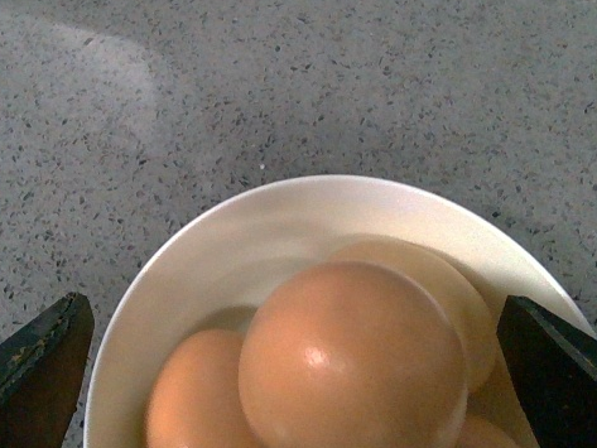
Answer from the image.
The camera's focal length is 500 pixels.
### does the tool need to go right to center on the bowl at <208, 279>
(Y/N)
N

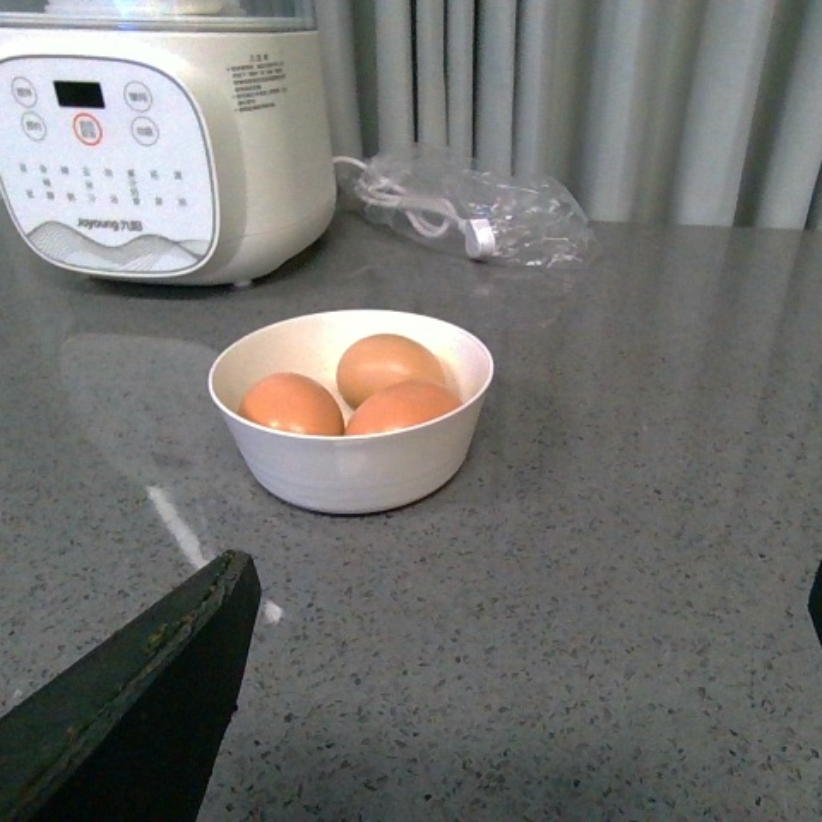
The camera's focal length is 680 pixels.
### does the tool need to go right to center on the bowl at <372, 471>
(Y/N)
N

